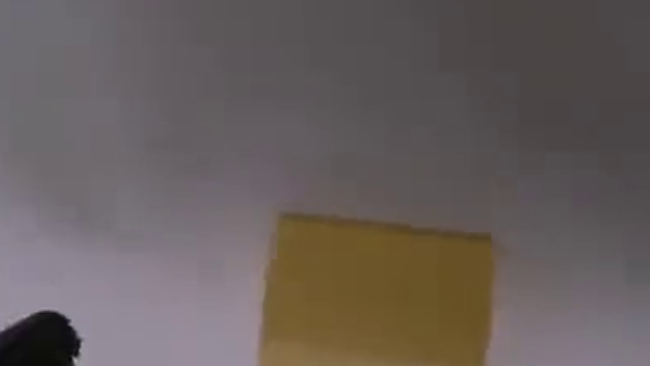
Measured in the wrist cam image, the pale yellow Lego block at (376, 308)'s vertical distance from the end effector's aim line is 0.7 centimeters up.
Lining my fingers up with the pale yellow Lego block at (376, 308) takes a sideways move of 0.2 centimeters left.
